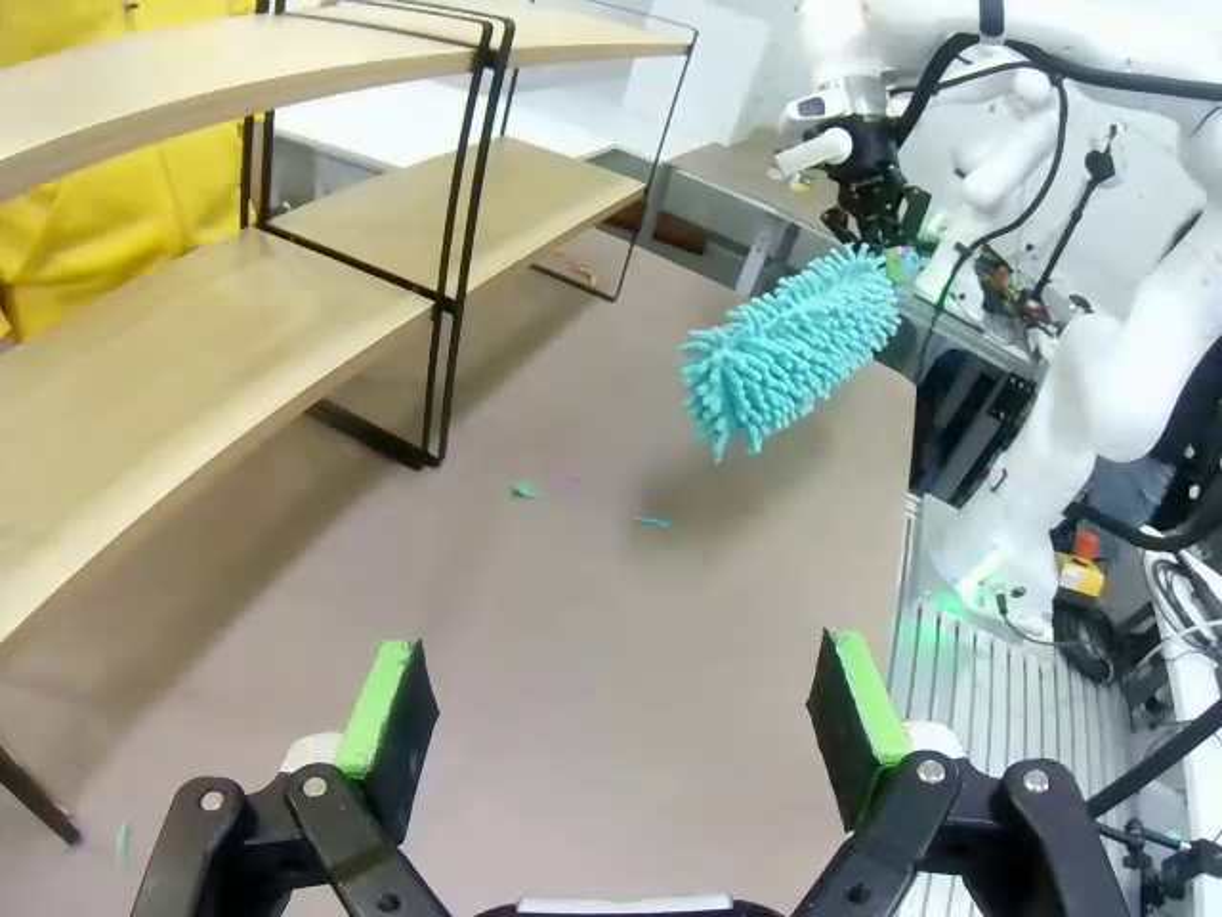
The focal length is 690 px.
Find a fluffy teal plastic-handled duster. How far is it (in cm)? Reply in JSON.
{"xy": [757, 373], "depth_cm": 49.9}
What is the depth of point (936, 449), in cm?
231.1
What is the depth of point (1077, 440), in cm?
70.3
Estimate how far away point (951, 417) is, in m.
2.26
